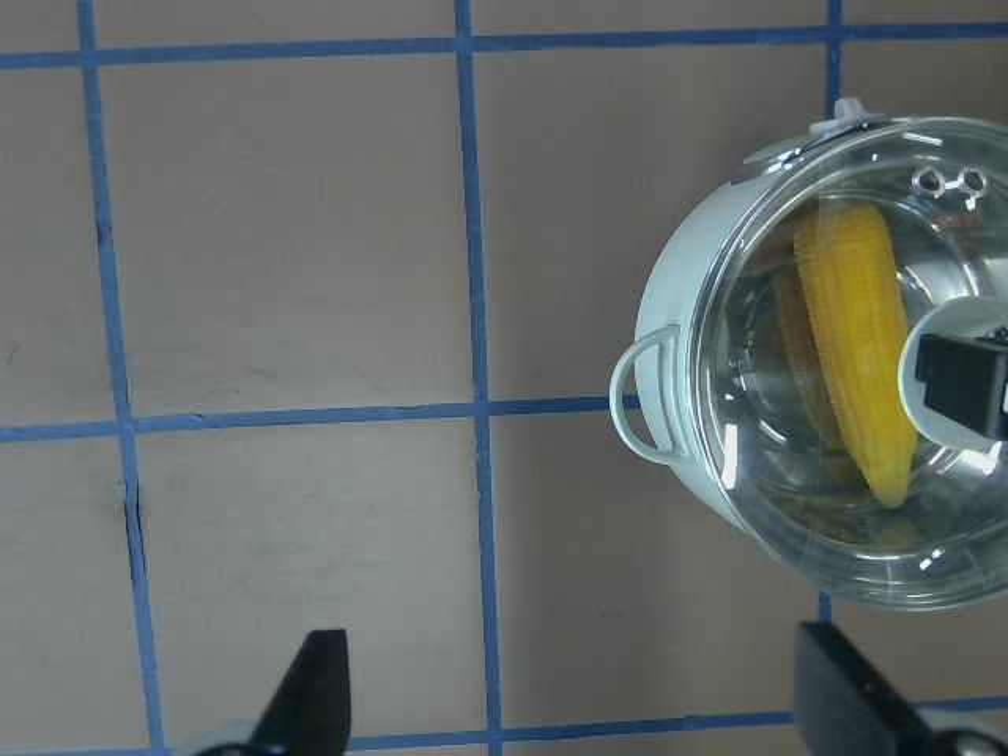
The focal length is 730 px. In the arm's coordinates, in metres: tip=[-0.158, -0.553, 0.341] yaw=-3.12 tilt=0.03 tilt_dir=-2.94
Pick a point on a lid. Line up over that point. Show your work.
Lid: at (879, 227)
Spot straight below the gripper: (514, 414)
Gap right in the picture ≈ 0.200 m
Gap up in the picture ≈ 0.115 m
Picture right, in the arm's axes = (cos(yaw), sin(yaw)) = (cos(-3.12), sin(-3.12)) = (-1.000, -0.022)
Picture up, in the arm's axes = (-sin(yaw), cos(yaw)) = (0.022, -1.000)
Move = gap right × picture right + gap up × picture up = 0.200 × (-1.000, -0.022) + 0.115 × (0.022, -1.000) = (-0.197, -0.119) m
Goal = tip + move = (-0.158, -0.553) + (-0.197, -0.119) = (-0.355, -0.672) m
Distance to move = √((-0.197)² + (-0.119)²) = 0.230 m
Lined up before moving (within 0.02 m)? 0.230 ≥ 0.02, so no
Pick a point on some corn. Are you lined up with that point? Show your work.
Corn: at (841, 243)
Spot straight below the gripper: (514, 414)
Gap right in the picture ≈ 0.178 m
Gap up in the picture ≈ 0.106 m
Picture right, in the arm's axes = (cos(yaw), sin(yaw)) = (cos(-3.12), sin(-3.12)) = (-1.000, -0.022)
Picture up, in the arm's axes = (-sin(yaw), cos(yaw)) = (0.022, -1.000)
Move = gap right × picture right + gap up × picture up = 0.178 × (-1.000, -0.022) + 0.106 × (0.022, -1.000) = (-0.176, -0.110) m
Goal = tip + move = (-0.158, -0.553) + (-0.176, -0.110) = (-0.334, -0.663) m
Distance to move = √((-0.176)² + (-0.110)²) = 0.208 m
Lined up (within 0.02 m)? 0.208 ≥ 0.02, so no
